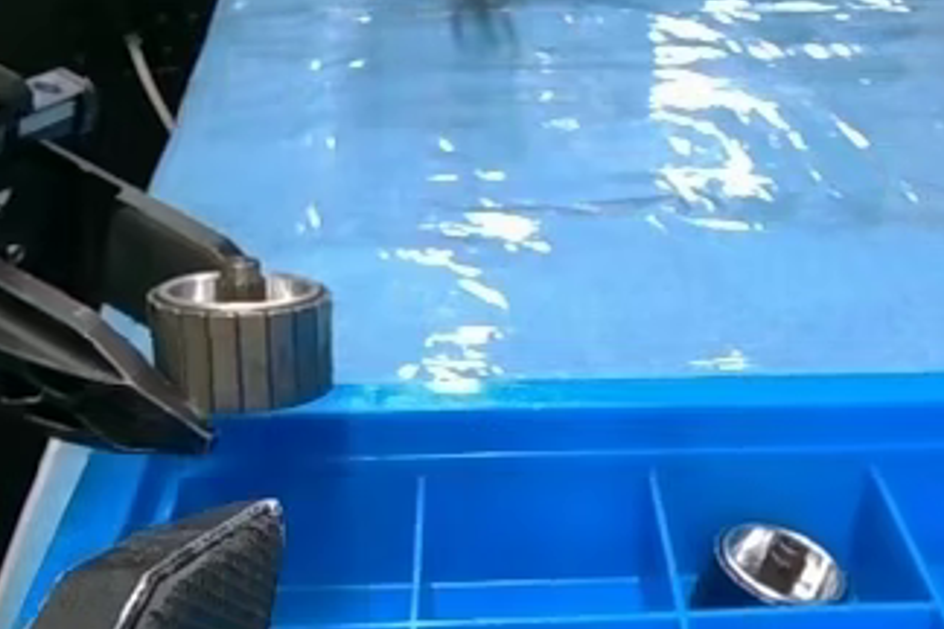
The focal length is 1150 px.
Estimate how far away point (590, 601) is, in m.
0.27
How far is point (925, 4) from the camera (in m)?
0.78
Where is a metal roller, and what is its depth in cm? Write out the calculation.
Pixel: (243, 336)
Opposite edges: (155, 339), (330, 339)
Size in pixels = 330 − 155 = 175 px
True size ≈ 3.2 cm
Depth = focal length × true size / size in pixels = 1150 × 3.2 / 175 = 21.0 cm
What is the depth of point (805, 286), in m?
0.43
